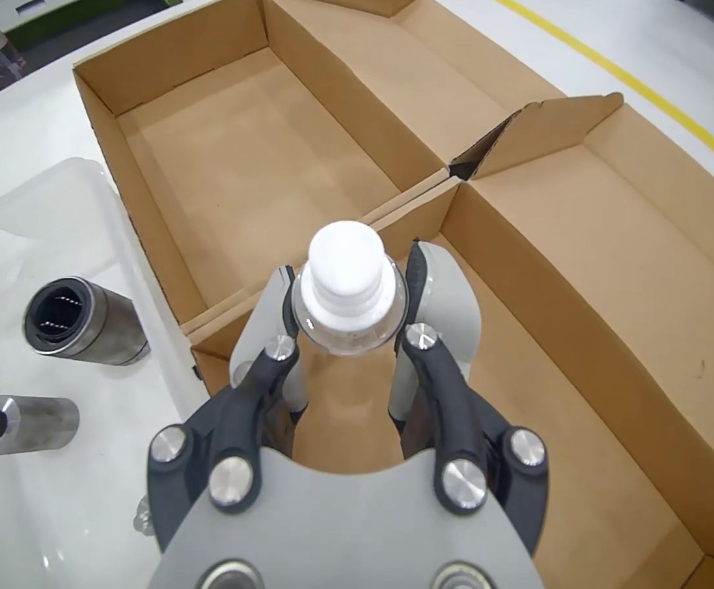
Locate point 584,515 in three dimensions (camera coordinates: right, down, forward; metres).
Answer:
(0.155, 0.152, 0.210)

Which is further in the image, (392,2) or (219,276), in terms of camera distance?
(392,2)

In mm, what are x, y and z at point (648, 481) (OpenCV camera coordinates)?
(209, 136, 213)

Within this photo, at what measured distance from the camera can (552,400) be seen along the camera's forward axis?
23.2cm

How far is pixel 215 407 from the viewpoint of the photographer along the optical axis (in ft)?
0.273

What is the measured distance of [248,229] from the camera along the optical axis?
0.280 m

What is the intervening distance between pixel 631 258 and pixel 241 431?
28.4cm

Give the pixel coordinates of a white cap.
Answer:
(345, 255)

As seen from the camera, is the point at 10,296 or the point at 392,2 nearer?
the point at 10,296

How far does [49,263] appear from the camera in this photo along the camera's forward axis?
241 millimetres

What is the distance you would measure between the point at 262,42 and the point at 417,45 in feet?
0.650

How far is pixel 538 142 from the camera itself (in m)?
0.239

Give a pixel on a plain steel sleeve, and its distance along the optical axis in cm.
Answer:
[25,425], 19.5 cm

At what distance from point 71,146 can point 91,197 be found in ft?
0.641

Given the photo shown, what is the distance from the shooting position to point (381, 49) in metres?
0.306

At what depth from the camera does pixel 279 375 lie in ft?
0.277

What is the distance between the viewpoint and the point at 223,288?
26.4cm

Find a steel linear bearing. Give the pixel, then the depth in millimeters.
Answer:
(82,321), 191 millimeters

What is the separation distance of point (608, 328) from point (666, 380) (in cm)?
4.5

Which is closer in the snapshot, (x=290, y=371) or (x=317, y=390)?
(x=290, y=371)
